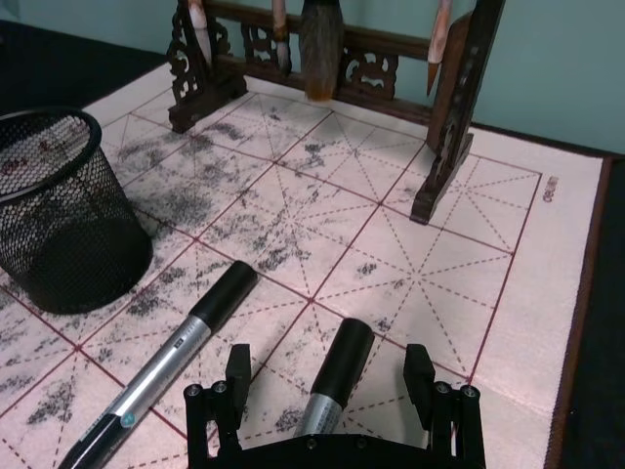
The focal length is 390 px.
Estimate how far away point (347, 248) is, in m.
0.269
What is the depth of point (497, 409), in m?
0.193
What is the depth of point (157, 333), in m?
0.232
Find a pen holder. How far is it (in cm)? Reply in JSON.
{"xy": [58, 224], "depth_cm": 19.8}
